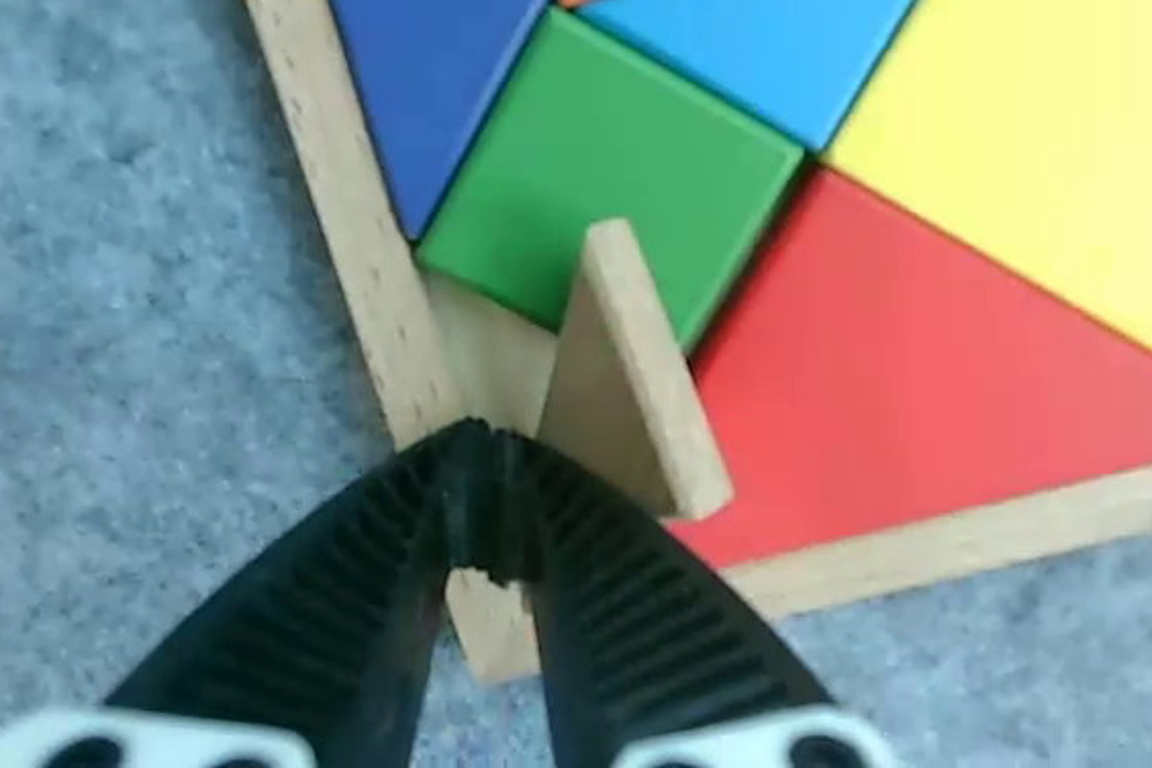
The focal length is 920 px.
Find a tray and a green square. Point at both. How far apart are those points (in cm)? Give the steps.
Tray: at (340, 186), depth: about 11.3 cm
Green square: at (605, 164), depth: about 11.0 cm
Gap in the image plane: about 3.2 cm
Depth gap = 11.3 - 11.0 = 0.3 cm
Total distance = sqrt(gap in the image plane^2 + depth gap^2) = sqrt(3.2^2 + 0.3^2) = 3.2 cm
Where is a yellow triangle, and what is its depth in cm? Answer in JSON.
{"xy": [1059, 72], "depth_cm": 10.7}
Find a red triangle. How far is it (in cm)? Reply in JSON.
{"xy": [914, 382], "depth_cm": 11.5}
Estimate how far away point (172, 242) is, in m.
0.123
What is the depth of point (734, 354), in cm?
11.5
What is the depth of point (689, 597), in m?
0.092
